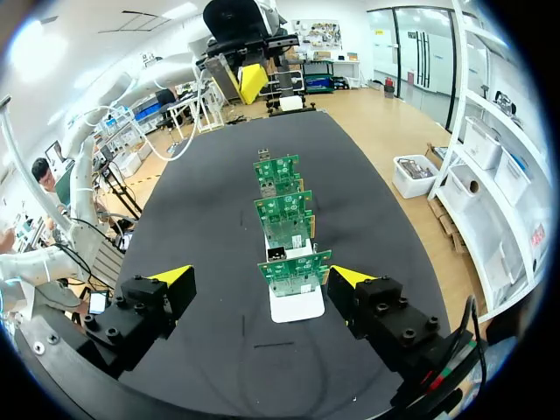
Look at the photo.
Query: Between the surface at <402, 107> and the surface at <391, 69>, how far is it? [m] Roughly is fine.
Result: Around 1.54 m, point to point.
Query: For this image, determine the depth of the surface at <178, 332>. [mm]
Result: Estimated at 234 mm.
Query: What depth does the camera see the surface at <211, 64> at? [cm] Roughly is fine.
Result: Looks like 11 cm.
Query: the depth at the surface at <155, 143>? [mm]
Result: That's 2955 mm.
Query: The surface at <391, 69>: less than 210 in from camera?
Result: Yes.
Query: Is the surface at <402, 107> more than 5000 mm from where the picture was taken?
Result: No.
